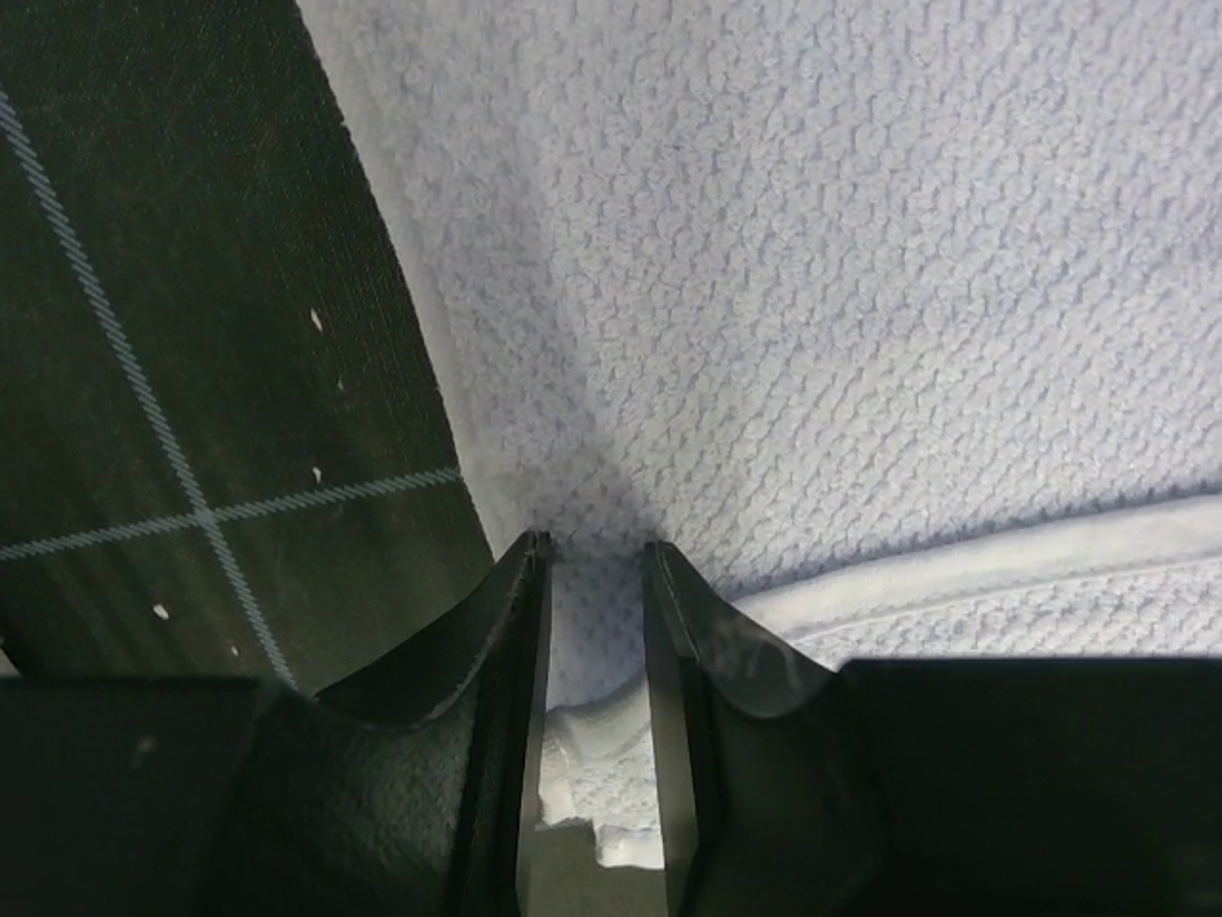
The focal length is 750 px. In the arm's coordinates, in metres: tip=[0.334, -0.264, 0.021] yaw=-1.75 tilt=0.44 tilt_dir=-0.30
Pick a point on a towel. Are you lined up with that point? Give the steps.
Towel: at (1114, 583)
Where the gripper would land: (595, 554)
Gap right in the image ≈ 0.102 m
Gap up in the image ≈ -0.004 m
Image right, in the arm's axes = (cos(yaw), sin(yaw)) = (cos(-1.75), sin(-1.75)) = (-0.178, -0.984)
Image up, in the arm's axes = (-sin(yaw), cos(yaw)) = (0.984, -0.178)
Move = gap right · image right + gap up · image up = 0.102 · (-0.178, -0.984) + (-0.004) · (0.984, -0.178) = (-0.022, -0.100) m
Target = tip + move = (0.334, -0.264) + (-0.022, -0.100) = (0.312, -0.364) m
Length of the move = √((-0.022)² + (-0.100)²) = 0.102 m
Lined up (within 0.02 m)? 0.102 ≥ 0.02, so no
